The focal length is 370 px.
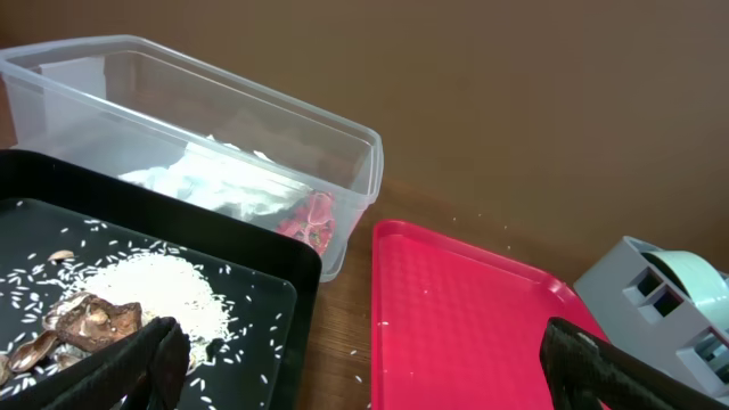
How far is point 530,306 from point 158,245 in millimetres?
415

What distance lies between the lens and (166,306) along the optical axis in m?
0.262

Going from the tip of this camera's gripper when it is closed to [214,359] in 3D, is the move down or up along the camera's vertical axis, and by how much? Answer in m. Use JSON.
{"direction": "down", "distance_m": 0.070}

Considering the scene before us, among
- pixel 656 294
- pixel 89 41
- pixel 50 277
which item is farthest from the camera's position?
pixel 656 294

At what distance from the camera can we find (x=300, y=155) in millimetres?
463

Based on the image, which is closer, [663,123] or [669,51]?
[669,51]

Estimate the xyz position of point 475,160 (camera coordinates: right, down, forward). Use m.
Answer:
(0.181, -0.076, 0.605)

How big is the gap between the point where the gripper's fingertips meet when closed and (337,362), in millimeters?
214

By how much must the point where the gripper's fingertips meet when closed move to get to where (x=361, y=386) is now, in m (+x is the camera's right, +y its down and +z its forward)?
(-0.002, 0.103, 0.183)

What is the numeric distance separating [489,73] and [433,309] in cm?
35.8

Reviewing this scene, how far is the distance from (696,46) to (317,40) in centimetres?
53.5

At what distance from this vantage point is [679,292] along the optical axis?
1.351ft

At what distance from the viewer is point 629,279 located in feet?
1.545

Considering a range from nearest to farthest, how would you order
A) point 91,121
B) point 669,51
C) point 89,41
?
1. point 91,121
2. point 89,41
3. point 669,51

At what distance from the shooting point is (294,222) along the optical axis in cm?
33.2

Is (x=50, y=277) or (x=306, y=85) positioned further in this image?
(x=306, y=85)

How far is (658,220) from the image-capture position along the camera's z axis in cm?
65.3

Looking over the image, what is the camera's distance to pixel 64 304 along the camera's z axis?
238 millimetres

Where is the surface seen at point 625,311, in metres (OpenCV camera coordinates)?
(0.328, 0.132, 0.460)

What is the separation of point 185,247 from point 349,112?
338mm

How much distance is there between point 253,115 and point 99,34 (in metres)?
0.298

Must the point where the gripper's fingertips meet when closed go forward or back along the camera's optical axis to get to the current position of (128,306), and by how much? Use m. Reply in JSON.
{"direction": "forward", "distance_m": 0.134}

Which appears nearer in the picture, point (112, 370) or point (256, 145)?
point (112, 370)

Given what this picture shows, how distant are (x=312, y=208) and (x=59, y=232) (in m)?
0.197

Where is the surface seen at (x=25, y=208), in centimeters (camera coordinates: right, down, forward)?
(-27.1, 0.2, 29.3)

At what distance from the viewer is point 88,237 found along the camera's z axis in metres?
0.292

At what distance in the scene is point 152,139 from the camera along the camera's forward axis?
0.290 metres
